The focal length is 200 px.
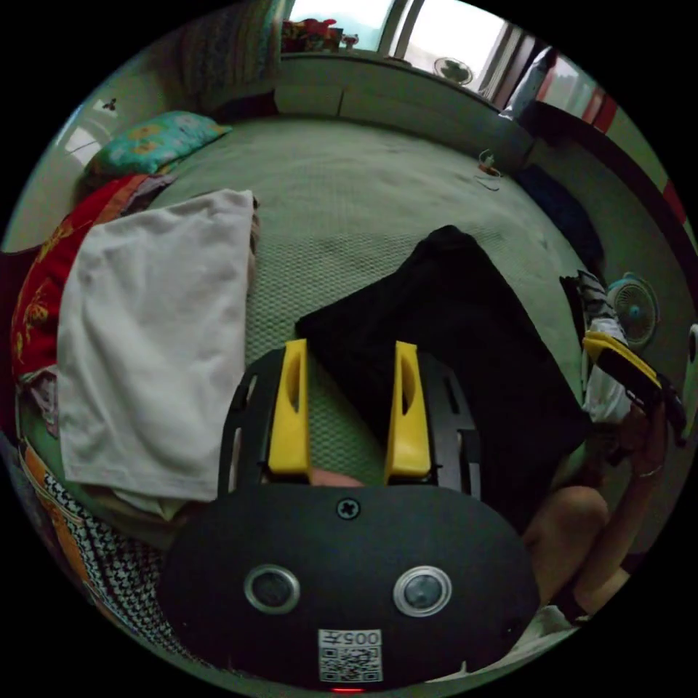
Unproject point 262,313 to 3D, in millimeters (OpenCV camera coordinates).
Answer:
(-120, -55, 256)

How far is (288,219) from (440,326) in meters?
0.331

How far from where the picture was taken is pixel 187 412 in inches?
5.59

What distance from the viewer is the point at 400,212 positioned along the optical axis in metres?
0.386

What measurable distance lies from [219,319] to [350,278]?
195 millimetres

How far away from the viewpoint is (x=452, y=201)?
0.476 metres

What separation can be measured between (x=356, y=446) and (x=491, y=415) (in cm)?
21.9

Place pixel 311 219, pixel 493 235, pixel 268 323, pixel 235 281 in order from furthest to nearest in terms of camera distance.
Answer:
pixel 493 235 > pixel 311 219 > pixel 268 323 > pixel 235 281

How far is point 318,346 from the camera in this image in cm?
24.9

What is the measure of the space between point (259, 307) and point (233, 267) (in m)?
0.068

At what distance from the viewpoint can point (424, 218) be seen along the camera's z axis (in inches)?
15.61

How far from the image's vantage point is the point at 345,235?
327 millimetres

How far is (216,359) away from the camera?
174 mm

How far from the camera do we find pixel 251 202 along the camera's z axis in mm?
224

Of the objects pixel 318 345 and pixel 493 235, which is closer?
pixel 318 345

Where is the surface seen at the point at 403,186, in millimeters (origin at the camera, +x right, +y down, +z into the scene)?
(144, -471, 449)

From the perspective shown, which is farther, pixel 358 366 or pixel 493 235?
pixel 493 235

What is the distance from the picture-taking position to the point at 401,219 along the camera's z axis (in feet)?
1.232

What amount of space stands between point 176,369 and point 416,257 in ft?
1.228

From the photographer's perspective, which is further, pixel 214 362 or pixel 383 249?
pixel 383 249

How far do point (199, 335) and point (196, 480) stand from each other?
0.460 ft

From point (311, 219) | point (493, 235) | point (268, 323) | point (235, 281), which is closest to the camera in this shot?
point (235, 281)

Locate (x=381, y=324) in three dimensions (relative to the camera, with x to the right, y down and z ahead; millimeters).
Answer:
(40, -40, 273)
